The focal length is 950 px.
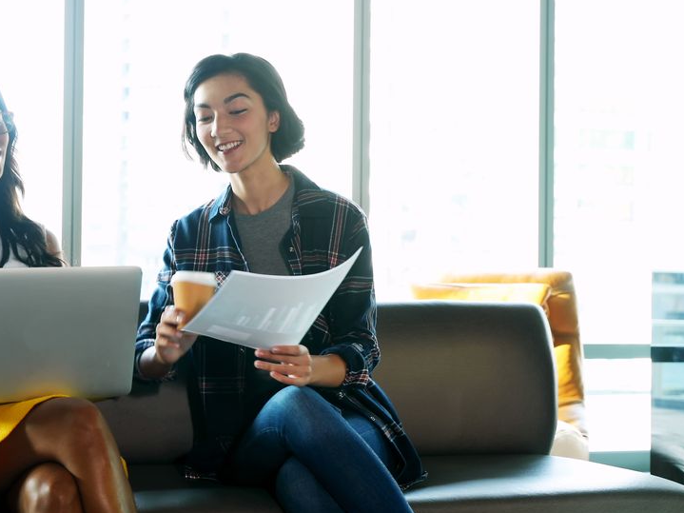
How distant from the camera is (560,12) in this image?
428 cm

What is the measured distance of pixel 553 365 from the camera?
92.7 inches

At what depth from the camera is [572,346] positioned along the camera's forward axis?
2.97 m

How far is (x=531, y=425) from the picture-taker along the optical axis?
228 centimetres

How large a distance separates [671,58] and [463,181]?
1602 millimetres

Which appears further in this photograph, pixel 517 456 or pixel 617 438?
pixel 617 438

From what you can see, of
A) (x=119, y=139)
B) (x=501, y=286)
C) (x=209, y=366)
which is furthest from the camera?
(x=119, y=139)

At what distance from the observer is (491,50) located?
14.2ft

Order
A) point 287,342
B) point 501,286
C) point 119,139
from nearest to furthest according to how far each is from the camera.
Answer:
1. point 287,342
2. point 501,286
3. point 119,139

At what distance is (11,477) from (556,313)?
1.92m

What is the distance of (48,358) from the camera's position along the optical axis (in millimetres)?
1500

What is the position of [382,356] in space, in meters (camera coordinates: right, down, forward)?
(0.09, 0.23, 2.22)

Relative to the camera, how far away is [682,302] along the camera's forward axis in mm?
2650

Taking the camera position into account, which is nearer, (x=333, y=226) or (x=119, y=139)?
(x=333, y=226)

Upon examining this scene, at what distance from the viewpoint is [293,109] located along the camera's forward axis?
212cm

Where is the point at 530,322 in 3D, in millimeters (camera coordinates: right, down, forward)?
(465, 162, 2369)

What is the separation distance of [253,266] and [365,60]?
2264 mm

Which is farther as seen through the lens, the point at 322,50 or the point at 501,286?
the point at 322,50

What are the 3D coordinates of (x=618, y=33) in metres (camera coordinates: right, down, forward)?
(1.19, -0.96, 4.15)

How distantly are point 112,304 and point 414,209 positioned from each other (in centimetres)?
284

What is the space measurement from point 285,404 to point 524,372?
0.83m

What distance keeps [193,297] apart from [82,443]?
29 cm

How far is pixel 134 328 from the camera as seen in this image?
156 centimetres
